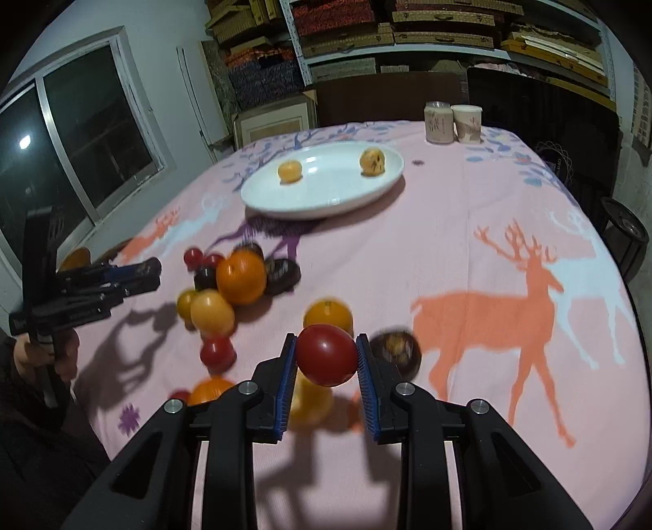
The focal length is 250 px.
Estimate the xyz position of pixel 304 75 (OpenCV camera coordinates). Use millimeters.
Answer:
(-143, -1227, 1154)

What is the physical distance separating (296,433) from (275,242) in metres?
0.225

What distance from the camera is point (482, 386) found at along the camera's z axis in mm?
140

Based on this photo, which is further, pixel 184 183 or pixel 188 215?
pixel 184 183

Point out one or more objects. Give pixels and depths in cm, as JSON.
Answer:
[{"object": "red tomato", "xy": [326, 355], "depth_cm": 10.2}]

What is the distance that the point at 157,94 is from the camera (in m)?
0.933

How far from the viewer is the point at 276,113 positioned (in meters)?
1.311

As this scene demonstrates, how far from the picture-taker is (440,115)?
1.316ft

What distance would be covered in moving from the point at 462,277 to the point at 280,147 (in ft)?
1.985

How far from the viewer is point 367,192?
0.910ft

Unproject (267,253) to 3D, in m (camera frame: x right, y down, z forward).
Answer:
(-0.074, -0.030, 0.298)

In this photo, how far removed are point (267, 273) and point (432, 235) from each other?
179mm

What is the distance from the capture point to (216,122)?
1.389 m

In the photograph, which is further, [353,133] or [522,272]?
[353,133]

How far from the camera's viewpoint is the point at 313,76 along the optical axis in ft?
3.793

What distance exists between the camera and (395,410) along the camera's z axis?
67mm

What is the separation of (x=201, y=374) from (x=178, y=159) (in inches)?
61.92

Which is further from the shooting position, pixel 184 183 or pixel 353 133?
pixel 184 183
